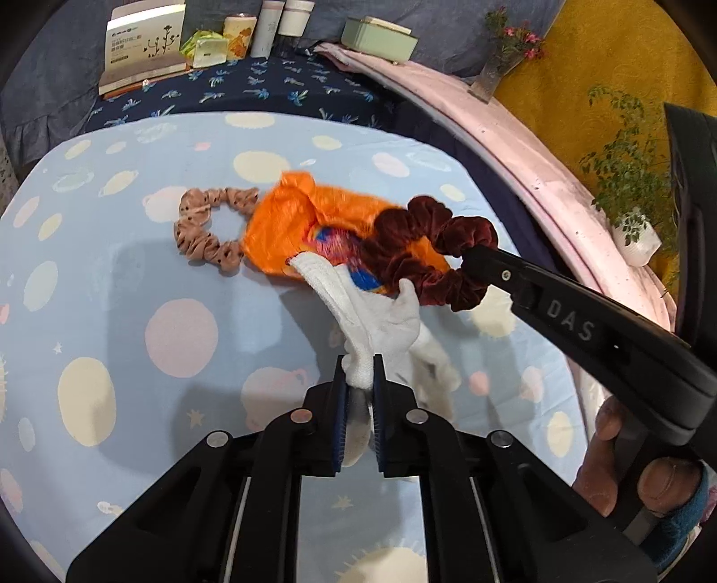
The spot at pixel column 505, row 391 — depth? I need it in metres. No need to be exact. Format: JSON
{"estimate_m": 0.19}
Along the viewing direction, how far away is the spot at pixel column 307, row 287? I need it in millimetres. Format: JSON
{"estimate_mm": 178}
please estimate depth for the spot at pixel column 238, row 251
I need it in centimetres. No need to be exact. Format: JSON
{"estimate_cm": 16}
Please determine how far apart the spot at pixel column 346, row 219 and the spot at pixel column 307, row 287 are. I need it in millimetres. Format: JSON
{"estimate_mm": 54}
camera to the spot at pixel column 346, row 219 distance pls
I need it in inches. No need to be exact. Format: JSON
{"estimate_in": 7}
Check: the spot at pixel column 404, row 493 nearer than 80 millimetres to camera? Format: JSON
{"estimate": false}
